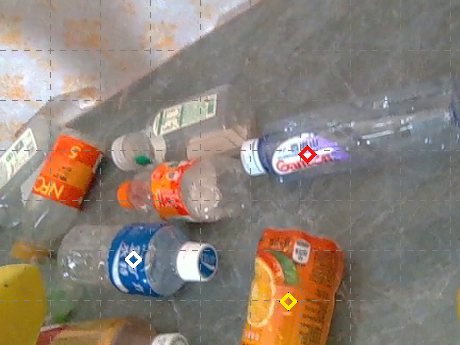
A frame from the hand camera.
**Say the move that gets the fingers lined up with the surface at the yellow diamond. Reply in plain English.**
Needs 2.5 centimeters right and 14.9 centimeters down to point at the surface at the yellow diamond.

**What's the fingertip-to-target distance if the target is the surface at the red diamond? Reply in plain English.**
That's about 24.4 centimeters.

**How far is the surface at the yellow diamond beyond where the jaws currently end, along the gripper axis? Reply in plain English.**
The surface at the yellow diamond: 12.6 centimeters.

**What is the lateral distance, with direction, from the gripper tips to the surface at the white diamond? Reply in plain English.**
Around 9.7 centimeters left.

